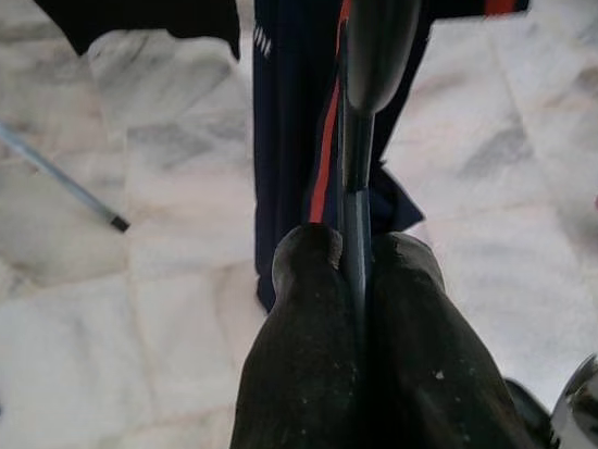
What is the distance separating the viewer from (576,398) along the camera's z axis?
0.40 meters

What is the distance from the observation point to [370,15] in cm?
6.1

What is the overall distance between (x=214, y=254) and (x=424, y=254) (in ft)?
2.60

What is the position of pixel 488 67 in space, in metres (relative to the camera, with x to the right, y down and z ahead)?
(0.445, -0.367, 1.009)

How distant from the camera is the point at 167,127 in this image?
38.07 inches

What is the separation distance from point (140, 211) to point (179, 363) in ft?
1.03

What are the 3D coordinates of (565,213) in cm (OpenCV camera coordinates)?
(54.0, -2.2, 86.2)

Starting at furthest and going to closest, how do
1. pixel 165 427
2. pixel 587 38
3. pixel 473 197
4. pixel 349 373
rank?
pixel 587 38, pixel 473 197, pixel 165 427, pixel 349 373

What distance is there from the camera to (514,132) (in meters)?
0.94

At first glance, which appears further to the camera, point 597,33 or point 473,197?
point 597,33

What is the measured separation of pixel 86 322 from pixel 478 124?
0.89 meters

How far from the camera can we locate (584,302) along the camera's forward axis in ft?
2.60

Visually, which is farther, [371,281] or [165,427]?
[165,427]

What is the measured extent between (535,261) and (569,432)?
1.450 feet

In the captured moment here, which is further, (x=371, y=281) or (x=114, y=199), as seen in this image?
(x=114, y=199)

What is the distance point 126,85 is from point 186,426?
737mm

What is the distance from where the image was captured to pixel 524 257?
2.721ft

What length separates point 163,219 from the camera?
88.7cm

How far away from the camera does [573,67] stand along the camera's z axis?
3.282 feet

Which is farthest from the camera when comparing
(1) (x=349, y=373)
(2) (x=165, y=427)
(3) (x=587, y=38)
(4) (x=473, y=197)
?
(3) (x=587, y=38)

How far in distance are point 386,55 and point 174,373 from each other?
79.9 cm

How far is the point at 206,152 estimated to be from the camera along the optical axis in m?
0.94

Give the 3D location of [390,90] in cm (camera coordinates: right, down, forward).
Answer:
(1.4, -2.1, 6.8)
